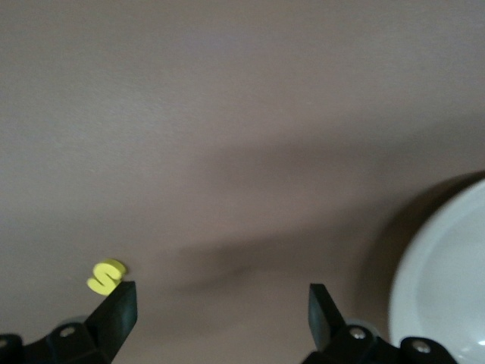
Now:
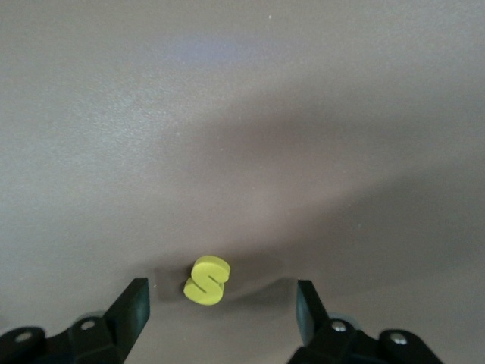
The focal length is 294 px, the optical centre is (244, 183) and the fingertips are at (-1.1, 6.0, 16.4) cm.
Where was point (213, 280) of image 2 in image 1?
[108, 277]
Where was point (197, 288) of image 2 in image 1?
[97, 282]
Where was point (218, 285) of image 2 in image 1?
[112, 280]
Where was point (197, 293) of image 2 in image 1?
[98, 286]
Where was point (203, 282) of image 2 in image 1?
[101, 278]
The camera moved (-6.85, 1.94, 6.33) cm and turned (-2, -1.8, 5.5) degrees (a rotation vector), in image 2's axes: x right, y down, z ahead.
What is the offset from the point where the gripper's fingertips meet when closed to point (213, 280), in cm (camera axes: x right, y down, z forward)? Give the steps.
Match in image 1: (108, 277)
Lens distortion: small
Without the rotation = (108, 277) rotated by (2, 1.8, -5.5) degrees = (129, 276)
Parallax in x = 129 - 213 = -84 px
Pixels from centre = 129 - 244 = -115 px
Depth = (focal length · move right - pixels from centre · move ahead) / parallax = (294 · (-6.85) - (-115) · 6.33) / (-84) = (-2013.9 - (-727.95)) / (-84) = -1285.95 / (-84) = 15.3 cm
Right of the camera = (x - centre x) · depth / focal length = (213 - 244) · 15.3 / 294 = -1.6 cm
Down from the camera = (y - centre y) · depth / focal length = (280 - 183) · 15.3 / 294 = 5.0 cm
From the fingertips = (right, down, depth) - fingertips = (-1.6, 5.0, 15.3) - (-1.1, 6.0, 16.4) = (-0.5, -1.0, -1.1) cm
Is that point where the fingertips would close? maybe
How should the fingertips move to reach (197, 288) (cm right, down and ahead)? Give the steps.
Match in image 1: (97, 282)
Lens distortion: small
Without the rotation = (97, 282) rotated by (2, 1.8, -5.5) degrees = (119, 282)
Parallax in x = 119 - 197 = -78 px
Pixels from centre = 119 - 244 = -125 px
Depth = (focal length · move right - pixels from centre · move ahead) / parallax = (294 · (-6.85) - (-125) · 6.33) / (-78) = (-2013.9 - (-791.25)) / (-78) = -1222.65 / (-78) = 15.7 cm
Right of the camera = (x - centre x) · depth / focal length = (197 - 244) · 15.7 / 294 = -2.5 cm
Down from the camera = (y - centre y) · depth / focal length = (288 - 183) · 15.7 / 294 = 5.6 cm
From the fingertips = (right, down, depth) - fingertips = (-2.5, 5.6, 15.7) - (-1.1, 6.0, 16.4) = (-1.4, -0.4, -0.7) cm
Is that point where the fingertips would close? yes
